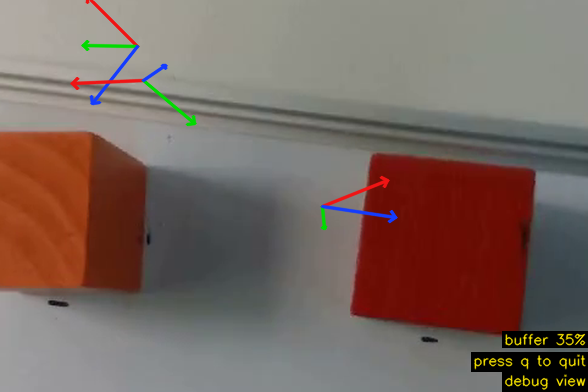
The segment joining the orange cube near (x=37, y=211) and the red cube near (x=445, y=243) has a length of 4.7 inches.
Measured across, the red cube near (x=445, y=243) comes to 1.8 inches.
